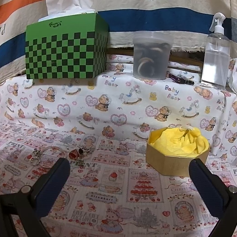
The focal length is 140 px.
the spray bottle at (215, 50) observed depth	26 cm
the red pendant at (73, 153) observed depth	26 cm
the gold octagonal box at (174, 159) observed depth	20 cm
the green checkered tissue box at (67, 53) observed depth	24 cm
